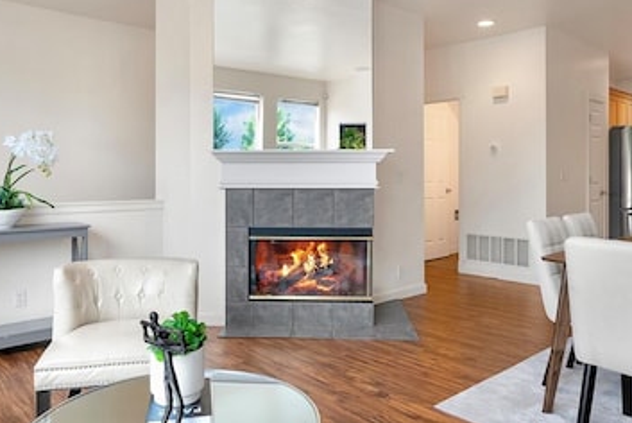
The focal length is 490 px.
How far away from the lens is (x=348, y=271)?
152 inches

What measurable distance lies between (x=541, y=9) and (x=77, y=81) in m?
4.51

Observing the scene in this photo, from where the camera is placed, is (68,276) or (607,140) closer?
(68,276)

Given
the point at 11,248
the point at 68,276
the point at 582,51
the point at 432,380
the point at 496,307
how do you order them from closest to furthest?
the point at 68,276, the point at 432,380, the point at 11,248, the point at 496,307, the point at 582,51

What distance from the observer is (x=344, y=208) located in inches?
150

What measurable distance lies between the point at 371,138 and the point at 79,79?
295 centimetres

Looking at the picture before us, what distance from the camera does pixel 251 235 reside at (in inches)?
150

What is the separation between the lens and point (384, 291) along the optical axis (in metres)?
4.60

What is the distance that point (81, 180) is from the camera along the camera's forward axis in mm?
4853

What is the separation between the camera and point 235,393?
1852 mm

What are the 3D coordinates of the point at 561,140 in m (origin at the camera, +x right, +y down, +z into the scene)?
(2.74, -0.81, 5.46)

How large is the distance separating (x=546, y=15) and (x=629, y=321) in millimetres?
3785

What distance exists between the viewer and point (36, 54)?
4.46 m

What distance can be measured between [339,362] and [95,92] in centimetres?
356

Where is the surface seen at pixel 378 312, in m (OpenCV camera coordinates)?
(0.53, 0.84, 4.27)

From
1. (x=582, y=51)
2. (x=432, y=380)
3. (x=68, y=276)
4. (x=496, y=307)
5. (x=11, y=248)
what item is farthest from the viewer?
(x=582, y=51)

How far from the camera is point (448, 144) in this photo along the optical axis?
7093 millimetres

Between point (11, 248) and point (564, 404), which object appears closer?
point (564, 404)

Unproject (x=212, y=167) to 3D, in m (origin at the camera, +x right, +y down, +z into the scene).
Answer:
(-0.83, -0.36, 3.92)

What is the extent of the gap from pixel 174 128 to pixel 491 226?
3710 mm

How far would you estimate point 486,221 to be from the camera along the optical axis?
577 centimetres

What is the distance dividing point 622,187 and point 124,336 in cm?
655

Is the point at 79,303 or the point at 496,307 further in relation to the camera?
the point at 496,307
